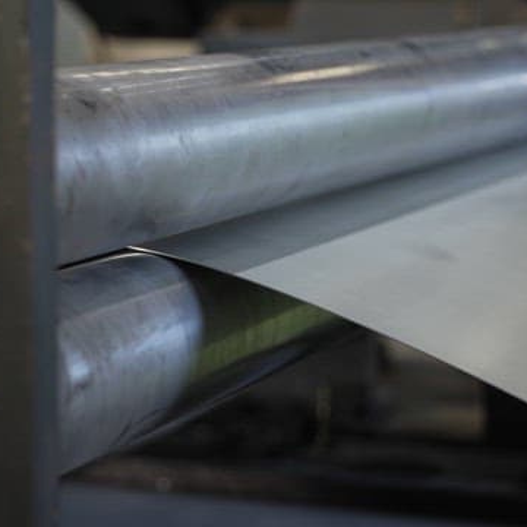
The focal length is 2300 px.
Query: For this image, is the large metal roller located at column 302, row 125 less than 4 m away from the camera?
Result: yes
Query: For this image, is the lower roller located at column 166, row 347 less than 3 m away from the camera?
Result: yes
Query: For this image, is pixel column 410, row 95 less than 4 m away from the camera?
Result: yes
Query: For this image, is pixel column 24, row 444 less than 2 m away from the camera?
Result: yes
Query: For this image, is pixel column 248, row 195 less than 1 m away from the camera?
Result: no
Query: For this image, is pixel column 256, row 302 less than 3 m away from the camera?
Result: yes
